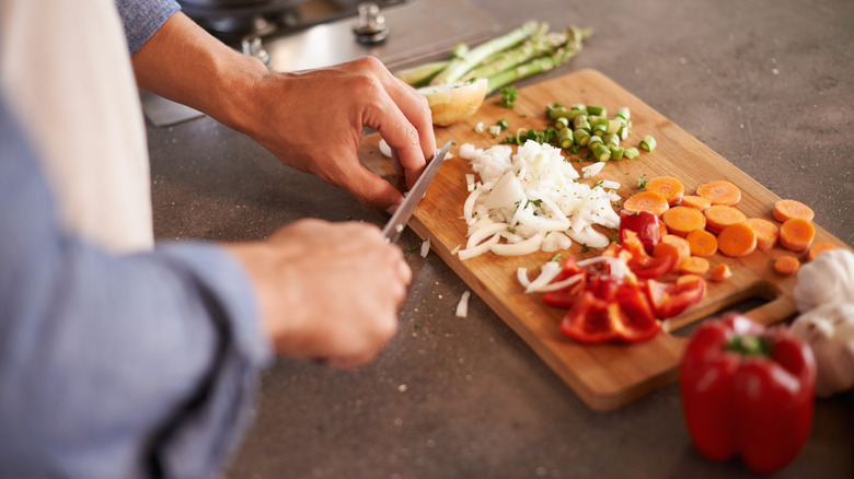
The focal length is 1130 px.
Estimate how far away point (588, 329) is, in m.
0.772
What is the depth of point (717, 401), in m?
0.679
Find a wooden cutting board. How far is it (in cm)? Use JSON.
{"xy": [541, 319], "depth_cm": 79.2}
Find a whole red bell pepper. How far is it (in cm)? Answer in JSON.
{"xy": [747, 392], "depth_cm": 66.7}
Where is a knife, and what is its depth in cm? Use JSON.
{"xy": [414, 196], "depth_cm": 86.9}
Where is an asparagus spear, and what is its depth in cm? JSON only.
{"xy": [483, 53], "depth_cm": 111.5}
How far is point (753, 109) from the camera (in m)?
1.045
